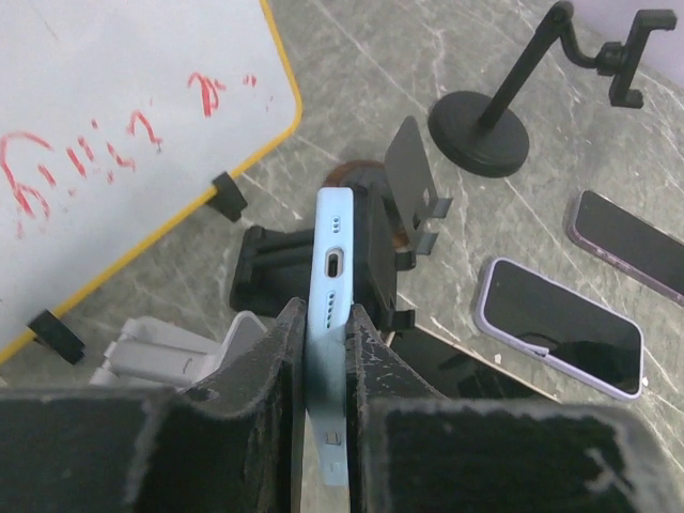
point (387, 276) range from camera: 31.8 cm.
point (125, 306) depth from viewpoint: 31.8 cm.
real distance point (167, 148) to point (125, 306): 11.2 cm.
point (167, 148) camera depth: 31.6 cm.
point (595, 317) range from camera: 39.7 cm.
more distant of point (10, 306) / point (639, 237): Point (639, 237).
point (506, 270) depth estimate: 39.9 cm.
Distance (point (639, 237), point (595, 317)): 13.0 cm.
